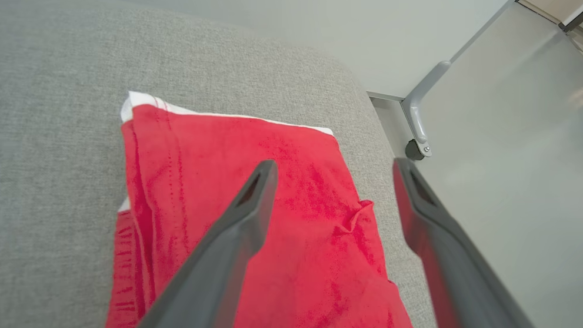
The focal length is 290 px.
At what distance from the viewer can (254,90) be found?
0.828 ft

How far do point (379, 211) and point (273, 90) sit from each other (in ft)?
0.462

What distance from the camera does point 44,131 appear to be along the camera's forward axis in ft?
0.570

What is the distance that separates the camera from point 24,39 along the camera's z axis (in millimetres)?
196

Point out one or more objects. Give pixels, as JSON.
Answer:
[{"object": "metal leg", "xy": [416, 115]}]

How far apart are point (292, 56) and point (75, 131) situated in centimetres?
20.2

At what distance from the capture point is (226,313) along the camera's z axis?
0.233ft

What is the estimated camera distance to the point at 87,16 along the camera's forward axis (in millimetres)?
227

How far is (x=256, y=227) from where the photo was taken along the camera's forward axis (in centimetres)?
8.8

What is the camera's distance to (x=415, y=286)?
0.220 meters

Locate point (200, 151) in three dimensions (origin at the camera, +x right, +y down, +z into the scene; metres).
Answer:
(-0.046, -0.007, 0.156)

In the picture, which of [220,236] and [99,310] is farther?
[99,310]

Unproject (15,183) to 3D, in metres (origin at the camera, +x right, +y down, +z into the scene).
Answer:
(-0.139, 0.010, 0.157)

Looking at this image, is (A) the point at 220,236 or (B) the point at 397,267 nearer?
(A) the point at 220,236

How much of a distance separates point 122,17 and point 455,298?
0.288 m

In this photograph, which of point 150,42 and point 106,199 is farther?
point 150,42

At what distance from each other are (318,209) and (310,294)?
4.7 cm

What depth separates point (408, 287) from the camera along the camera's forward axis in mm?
217
